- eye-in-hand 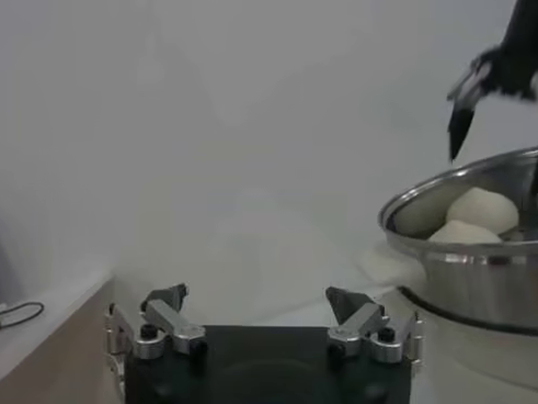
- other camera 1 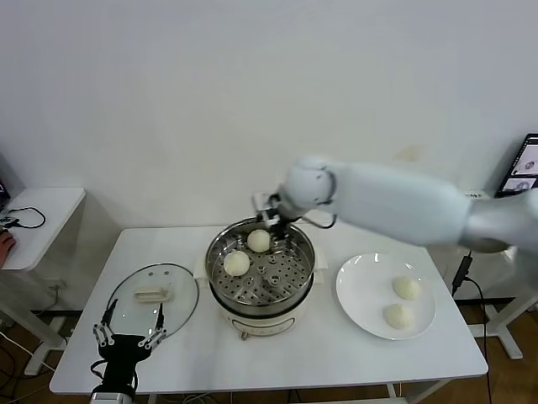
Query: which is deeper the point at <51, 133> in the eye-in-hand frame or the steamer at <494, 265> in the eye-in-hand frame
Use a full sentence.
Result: Between the point at <51, 133> in the eye-in-hand frame and the steamer at <494, 265> in the eye-in-hand frame, the more distant from the lens is the point at <51, 133> in the eye-in-hand frame.
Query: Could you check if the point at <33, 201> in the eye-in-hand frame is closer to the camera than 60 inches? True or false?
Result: True.
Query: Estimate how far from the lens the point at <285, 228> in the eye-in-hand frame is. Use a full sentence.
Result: The point at <285, 228> in the eye-in-hand frame lies at roughly 28.3 inches from the camera.
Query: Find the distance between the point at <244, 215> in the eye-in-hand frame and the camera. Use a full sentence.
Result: As far as I can tell, the point at <244, 215> in the eye-in-hand frame is 28.1 inches from the camera.
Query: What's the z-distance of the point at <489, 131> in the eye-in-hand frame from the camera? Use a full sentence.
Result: The camera depth at the point at <489, 131> in the eye-in-hand frame is 27.0 inches.
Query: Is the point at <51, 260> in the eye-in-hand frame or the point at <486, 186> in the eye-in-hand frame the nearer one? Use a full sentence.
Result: Of the point at <486, 186> in the eye-in-hand frame and the point at <51, 260> in the eye-in-hand frame, the one nearer the lens is the point at <486, 186> in the eye-in-hand frame.
